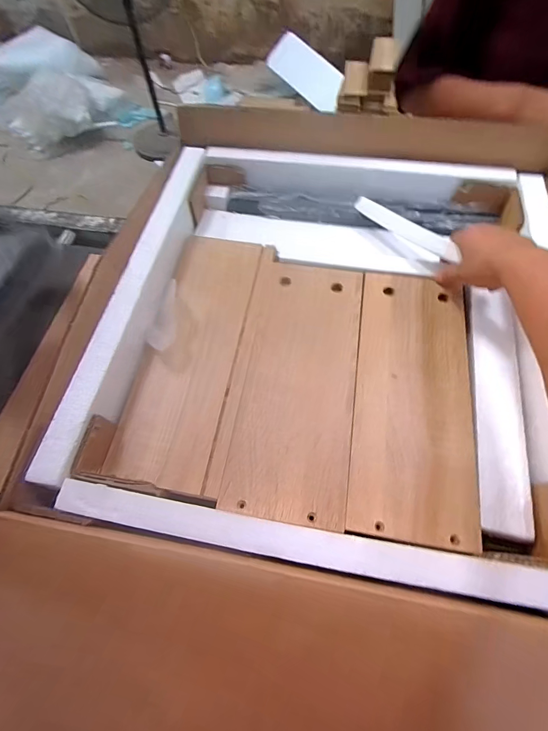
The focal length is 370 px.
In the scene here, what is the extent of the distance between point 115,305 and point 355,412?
0.28 meters

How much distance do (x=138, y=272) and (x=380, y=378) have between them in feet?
0.95

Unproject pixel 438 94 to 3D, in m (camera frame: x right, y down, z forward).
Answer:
(0.246, -0.405, 0.546)

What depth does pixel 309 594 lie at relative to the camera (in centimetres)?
26.3

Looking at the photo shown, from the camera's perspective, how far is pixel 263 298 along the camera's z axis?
0.45 metres

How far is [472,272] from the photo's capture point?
364 millimetres

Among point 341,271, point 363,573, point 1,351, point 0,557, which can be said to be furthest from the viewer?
point 1,351

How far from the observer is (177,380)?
39.3 cm

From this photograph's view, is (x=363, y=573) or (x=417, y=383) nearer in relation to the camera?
(x=363, y=573)

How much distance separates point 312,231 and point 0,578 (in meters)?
0.51

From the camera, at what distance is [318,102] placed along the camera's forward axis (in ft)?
7.62

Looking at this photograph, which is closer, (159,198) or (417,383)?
(417,383)

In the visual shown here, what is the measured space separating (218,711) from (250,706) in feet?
0.10

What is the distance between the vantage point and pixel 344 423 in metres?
0.37

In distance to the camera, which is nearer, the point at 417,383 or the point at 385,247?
the point at 417,383

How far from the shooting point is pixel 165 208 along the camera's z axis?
0.46m

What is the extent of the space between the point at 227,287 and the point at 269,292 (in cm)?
5.3

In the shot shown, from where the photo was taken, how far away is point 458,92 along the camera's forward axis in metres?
0.53

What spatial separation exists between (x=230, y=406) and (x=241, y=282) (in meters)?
0.17

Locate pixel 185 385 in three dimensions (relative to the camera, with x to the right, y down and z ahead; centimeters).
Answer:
(-9.5, 2.2, 39.1)

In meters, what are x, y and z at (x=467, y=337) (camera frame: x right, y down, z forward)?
(0.219, -0.032, 0.414)

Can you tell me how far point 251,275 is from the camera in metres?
0.46

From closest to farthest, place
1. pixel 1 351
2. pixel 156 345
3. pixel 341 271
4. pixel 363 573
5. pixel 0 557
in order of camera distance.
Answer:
pixel 363 573, pixel 0 557, pixel 156 345, pixel 341 271, pixel 1 351
